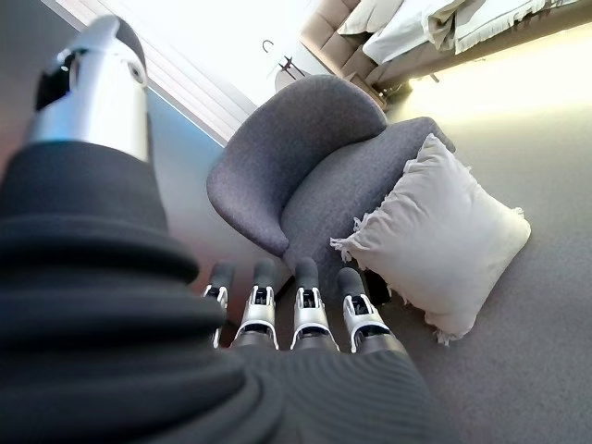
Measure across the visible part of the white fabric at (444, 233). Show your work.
Real size ≈ 34.6 cm
Endpoints: (396, 290), (482, 189)
Size in pixels = √((482 - 396)² + (290 - 189)²) = 133 px
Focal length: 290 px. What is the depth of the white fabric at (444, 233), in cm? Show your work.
Depth = focal length · real size / size in pixels = 290 · 34.6 / 133 = 75.4 cm
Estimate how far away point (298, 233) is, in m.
1.022
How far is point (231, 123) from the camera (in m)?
2.332
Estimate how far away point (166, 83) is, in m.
2.134
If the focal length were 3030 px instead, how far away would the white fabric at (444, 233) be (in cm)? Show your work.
Depth = focal length · real size / size in pixels = 3030 · 34.6 / 133 = 788.3 cm
